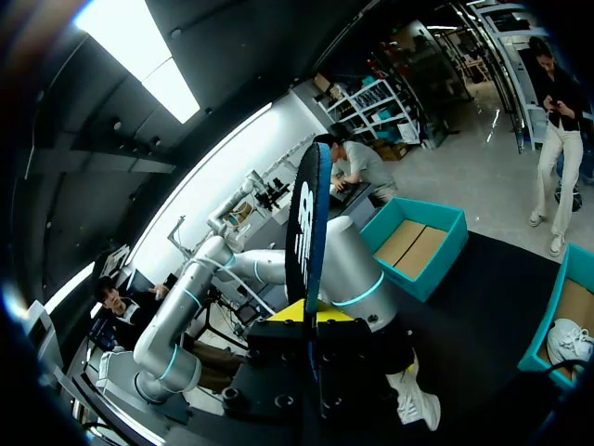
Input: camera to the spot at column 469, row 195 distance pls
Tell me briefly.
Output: Roughly 1.53 m.
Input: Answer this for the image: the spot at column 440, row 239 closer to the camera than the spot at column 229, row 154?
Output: yes
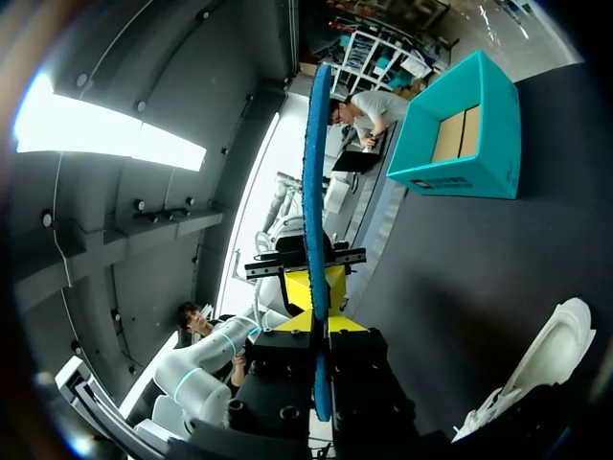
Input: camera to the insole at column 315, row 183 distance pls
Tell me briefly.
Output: Roughly 0.09 m.
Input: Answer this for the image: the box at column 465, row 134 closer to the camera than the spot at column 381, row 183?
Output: yes
